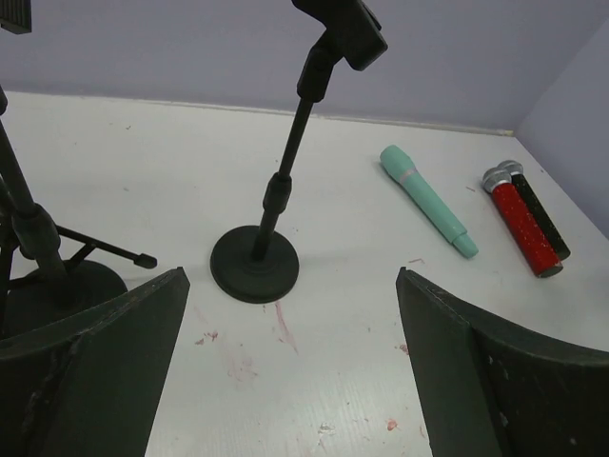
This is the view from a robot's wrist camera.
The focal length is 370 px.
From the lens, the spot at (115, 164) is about 511mm away.
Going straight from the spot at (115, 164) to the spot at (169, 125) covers 122mm.
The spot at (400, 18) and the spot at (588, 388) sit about 718mm from each other.
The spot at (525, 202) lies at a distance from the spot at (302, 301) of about 486mm.
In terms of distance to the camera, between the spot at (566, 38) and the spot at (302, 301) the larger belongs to the spot at (566, 38).
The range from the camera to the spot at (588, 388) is 49mm.
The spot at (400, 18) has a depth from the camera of 638mm.
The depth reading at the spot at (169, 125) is 594mm.
